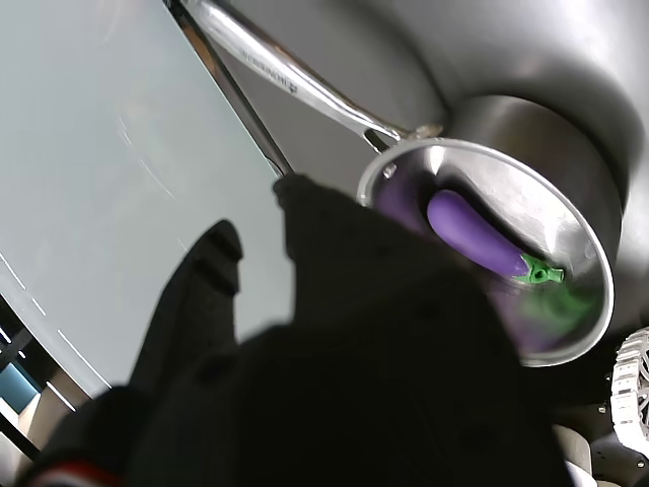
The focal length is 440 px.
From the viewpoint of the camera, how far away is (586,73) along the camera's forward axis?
231mm

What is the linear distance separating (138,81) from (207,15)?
0.237 metres

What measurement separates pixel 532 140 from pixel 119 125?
42.7 centimetres

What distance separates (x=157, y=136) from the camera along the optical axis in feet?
1.578

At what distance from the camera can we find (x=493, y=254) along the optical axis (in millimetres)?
372

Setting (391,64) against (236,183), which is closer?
(391,64)

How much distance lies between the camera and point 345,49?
0.368m

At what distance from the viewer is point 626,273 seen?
30.4 cm

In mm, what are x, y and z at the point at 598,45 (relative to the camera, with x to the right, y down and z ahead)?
(190, -135, 209)

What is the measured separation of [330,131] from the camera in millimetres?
468

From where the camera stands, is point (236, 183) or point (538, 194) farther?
point (236, 183)

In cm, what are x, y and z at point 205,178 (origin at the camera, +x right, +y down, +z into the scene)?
(-13.2, -8.3, 51.8)

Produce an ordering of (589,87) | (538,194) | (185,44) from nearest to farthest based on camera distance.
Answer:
1. (589,87)
2. (538,194)
3. (185,44)

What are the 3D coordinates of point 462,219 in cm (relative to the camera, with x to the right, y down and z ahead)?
(13.3, -2.4, 37.5)

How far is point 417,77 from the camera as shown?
1.113 ft

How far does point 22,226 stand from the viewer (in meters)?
0.389

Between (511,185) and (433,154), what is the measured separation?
0.252 feet

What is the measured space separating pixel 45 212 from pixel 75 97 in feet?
0.447

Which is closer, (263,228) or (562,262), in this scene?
(562,262)

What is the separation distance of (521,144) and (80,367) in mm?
484

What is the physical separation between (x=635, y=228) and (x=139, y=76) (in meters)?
0.545

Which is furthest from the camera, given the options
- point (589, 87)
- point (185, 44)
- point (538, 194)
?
point (185, 44)

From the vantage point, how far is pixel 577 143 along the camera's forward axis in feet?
0.804
